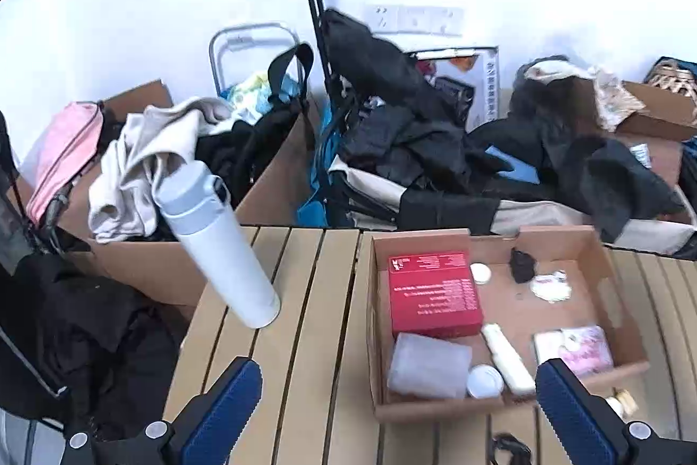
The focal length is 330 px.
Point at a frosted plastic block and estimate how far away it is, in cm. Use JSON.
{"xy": [429, 365], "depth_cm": 32.3}
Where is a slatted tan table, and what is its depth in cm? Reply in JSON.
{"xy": [304, 460], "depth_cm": 29.9}
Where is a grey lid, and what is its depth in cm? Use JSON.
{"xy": [188, 192], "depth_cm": 22.7}
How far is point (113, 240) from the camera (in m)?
0.480
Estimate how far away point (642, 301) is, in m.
0.402
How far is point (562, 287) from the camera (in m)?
0.416
